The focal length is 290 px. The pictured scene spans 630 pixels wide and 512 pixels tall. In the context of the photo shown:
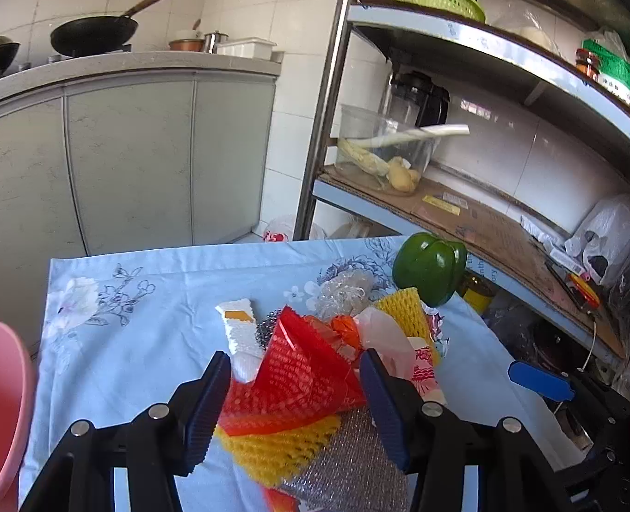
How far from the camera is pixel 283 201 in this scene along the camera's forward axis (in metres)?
1.19

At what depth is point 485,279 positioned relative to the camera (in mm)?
478

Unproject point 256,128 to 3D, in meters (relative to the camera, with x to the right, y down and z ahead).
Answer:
(-0.218, -0.495, 1.008)

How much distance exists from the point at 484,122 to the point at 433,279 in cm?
65.7

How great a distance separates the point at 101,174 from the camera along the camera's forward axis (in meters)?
0.57

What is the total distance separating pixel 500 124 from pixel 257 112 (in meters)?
0.83

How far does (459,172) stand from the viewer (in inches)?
30.10

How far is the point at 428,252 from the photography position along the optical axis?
0.32 metres

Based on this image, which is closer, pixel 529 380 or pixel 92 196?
pixel 529 380

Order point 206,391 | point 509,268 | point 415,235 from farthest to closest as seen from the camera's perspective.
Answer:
1. point 509,268
2. point 415,235
3. point 206,391

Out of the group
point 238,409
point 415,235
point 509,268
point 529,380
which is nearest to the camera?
point 238,409

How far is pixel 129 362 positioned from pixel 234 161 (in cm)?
93.0

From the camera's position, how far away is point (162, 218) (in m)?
0.82

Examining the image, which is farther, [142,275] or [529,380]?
[142,275]

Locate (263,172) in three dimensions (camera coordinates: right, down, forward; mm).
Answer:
(-213, -358, 1174)

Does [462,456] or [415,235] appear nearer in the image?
[462,456]

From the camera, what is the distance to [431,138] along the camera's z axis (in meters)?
0.53

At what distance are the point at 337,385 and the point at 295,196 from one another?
1058 mm

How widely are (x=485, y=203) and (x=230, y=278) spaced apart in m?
0.79

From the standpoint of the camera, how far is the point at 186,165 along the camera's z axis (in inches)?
32.31

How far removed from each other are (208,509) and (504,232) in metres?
0.71

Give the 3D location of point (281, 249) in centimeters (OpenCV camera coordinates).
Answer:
(-4.3, -0.8, 35.8)

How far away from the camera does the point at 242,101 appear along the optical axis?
34.80 inches
